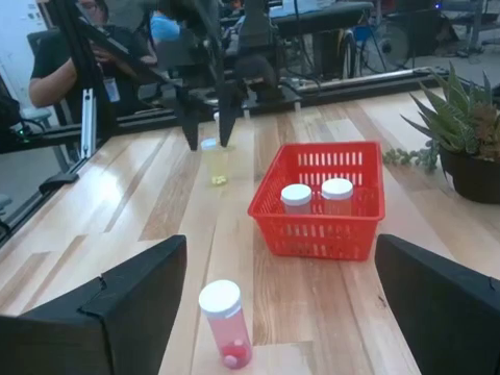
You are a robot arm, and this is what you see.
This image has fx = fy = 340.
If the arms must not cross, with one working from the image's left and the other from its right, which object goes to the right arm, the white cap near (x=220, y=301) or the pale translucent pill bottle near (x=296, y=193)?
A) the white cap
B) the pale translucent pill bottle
B

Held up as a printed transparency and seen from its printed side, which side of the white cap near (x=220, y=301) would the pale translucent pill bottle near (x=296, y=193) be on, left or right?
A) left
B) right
B

